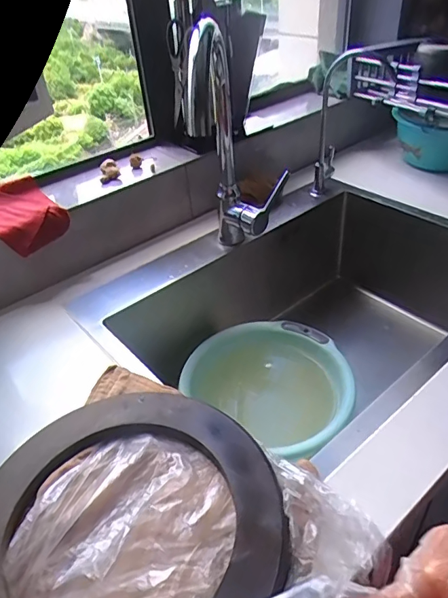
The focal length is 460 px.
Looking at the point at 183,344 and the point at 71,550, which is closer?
the point at 71,550

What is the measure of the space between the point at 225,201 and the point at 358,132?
490mm

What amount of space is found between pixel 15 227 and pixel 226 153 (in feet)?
1.074

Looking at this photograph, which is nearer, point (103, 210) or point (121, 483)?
point (121, 483)

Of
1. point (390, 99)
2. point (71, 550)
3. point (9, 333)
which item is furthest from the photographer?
point (390, 99)

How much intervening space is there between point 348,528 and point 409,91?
77.1cm

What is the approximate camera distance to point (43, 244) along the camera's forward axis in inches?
26.97

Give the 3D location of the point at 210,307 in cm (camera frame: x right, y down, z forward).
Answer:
(-2.8, 1.8, 99.2)

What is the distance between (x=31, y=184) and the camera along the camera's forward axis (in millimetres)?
753

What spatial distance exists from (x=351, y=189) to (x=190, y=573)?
0.747 metres

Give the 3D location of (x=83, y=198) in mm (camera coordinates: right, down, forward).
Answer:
(-226, -161, 743)

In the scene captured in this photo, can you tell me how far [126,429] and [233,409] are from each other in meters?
0.397

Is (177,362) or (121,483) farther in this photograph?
(177,362)

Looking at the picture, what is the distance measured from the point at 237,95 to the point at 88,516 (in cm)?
76.6

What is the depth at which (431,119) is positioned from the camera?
2.770 ft

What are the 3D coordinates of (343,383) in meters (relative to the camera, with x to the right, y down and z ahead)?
(0.179, 0.127, 0.692)

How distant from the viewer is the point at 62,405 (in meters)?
0.744

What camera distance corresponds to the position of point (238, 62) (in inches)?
33.47

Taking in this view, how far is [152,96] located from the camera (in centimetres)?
82.9

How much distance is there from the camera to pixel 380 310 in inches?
36.92

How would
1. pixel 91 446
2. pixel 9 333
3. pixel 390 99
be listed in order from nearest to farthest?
pixel 91 446 < pixel 9 333 < pixel 390 99

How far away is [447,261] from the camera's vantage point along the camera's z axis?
870mm

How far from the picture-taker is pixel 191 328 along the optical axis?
3.290 feet
